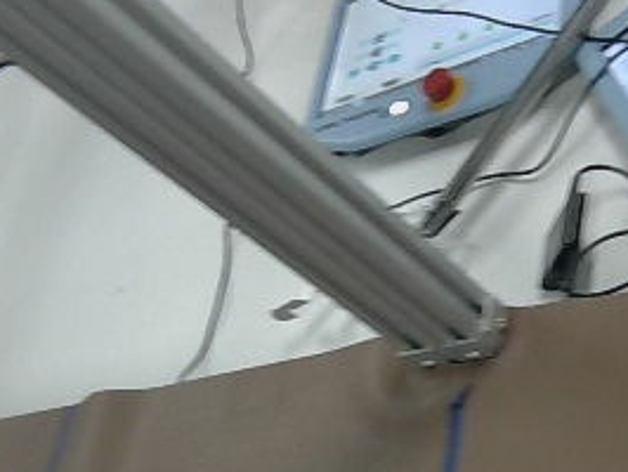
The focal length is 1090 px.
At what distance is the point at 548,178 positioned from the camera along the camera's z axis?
0.843 m

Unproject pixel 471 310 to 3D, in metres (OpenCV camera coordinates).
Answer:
(0.090, 0.043, 0.625)

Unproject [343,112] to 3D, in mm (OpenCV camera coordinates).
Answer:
(28, -115, 1031)

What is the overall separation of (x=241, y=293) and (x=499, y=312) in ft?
1.437

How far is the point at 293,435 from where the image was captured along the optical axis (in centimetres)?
73.0

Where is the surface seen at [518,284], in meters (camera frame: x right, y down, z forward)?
(0.152, 0.036, 0.805)

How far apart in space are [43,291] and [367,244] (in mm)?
800

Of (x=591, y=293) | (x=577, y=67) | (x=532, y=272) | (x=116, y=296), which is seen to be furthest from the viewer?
(x=116, y=296)

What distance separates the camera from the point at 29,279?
1329mm

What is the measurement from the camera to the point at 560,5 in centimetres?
89.8

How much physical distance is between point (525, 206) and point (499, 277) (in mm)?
64

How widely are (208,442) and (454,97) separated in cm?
35.7

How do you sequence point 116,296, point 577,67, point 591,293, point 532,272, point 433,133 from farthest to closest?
point 116,296
point 433,133
point 577,67
point 532,272
point 591,293

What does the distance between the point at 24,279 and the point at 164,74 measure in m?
0.904

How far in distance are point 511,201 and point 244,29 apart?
21.34 inches

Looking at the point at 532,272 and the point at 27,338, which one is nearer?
the point at 532,272

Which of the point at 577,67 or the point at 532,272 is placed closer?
the point at 532,272

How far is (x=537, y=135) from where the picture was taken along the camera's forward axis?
0.877 m

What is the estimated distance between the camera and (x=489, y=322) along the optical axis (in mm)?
630

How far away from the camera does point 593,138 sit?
2.727 ft

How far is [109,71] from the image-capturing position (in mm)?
487

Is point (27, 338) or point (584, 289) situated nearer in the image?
point (584, 289)

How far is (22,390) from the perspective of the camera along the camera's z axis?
1208 millimetres
